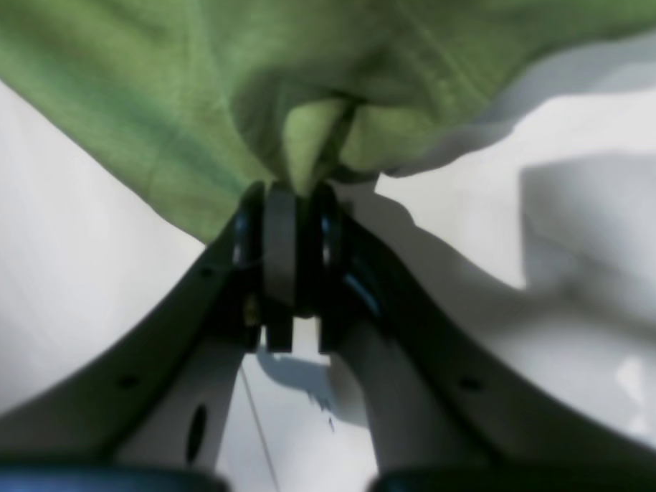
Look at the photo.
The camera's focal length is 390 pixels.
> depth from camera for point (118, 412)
49 millimetres
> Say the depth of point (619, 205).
89 millimetres
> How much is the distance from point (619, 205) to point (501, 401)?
59 millimetres
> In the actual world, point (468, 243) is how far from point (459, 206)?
10 millimetres
